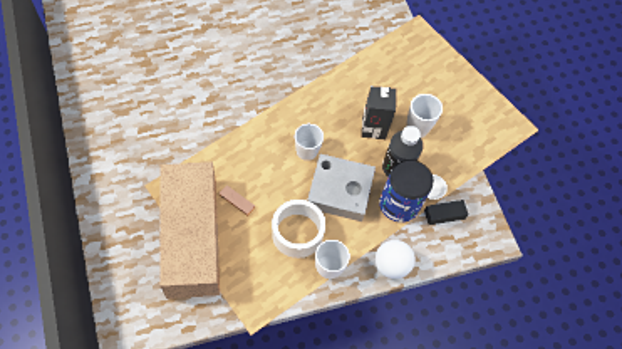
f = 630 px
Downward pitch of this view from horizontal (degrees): 63
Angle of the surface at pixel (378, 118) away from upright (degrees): 0
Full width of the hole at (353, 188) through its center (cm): 3
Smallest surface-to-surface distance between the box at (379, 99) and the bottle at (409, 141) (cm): 3
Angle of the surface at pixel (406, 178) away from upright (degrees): 90
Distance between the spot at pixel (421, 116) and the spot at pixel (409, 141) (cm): 17
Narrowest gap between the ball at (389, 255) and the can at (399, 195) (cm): 5
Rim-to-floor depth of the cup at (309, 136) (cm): 5
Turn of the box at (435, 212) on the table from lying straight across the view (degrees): 12
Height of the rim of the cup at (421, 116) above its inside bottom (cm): 7
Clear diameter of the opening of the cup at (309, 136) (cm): 5
